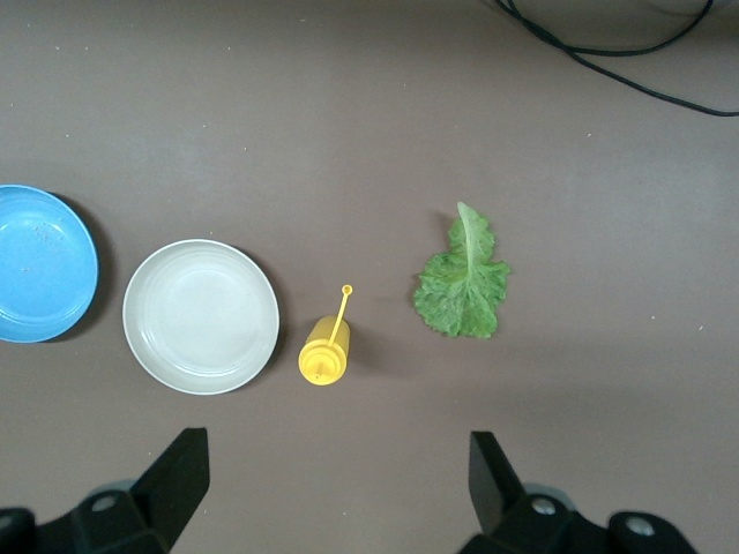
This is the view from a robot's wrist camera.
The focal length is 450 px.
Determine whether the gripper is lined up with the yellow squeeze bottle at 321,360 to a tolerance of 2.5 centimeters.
No
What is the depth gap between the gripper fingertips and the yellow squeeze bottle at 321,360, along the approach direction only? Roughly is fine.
27 centimeters
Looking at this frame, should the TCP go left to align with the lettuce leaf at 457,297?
No
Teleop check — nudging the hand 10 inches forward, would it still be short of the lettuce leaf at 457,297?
Yes
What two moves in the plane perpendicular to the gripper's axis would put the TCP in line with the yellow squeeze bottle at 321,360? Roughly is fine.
Left 4 centimeters; down 5 centimeters
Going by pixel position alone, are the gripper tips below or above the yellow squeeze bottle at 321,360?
Below
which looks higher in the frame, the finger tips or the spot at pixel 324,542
The finger tips
